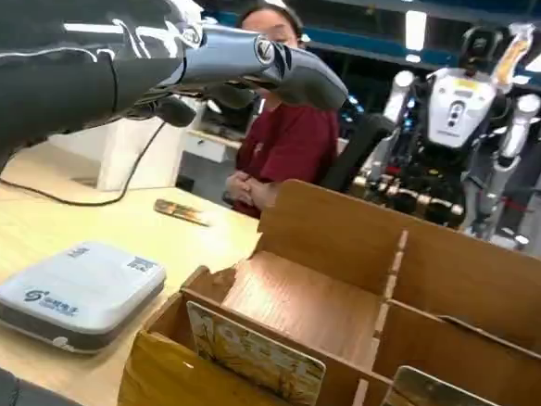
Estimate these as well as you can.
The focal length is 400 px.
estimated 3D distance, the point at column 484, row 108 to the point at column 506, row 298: 177.5 cm.
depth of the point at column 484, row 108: 178.5 cm.
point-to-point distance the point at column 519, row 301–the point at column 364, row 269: 9.6 cm.
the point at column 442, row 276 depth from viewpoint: 27.4 cm.
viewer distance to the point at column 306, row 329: 24.2 cm.
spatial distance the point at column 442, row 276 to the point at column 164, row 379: 19.3 cm.
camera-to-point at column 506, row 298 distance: 26.3 cm.
